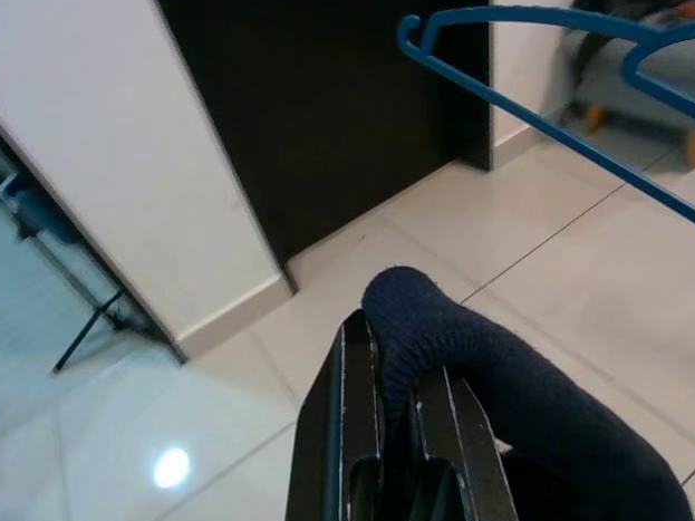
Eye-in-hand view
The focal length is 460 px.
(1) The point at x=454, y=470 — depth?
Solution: That's 6.5 centimetres.
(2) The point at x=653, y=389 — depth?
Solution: That's 91.0 centimetres.
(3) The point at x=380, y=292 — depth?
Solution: That's 9.5 centimetres.
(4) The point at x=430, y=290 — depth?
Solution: That's 9.3 centimetres.
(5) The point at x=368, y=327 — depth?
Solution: That's 8.9 centimetres.
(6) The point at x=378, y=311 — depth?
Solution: That's 9.0 centimetres.
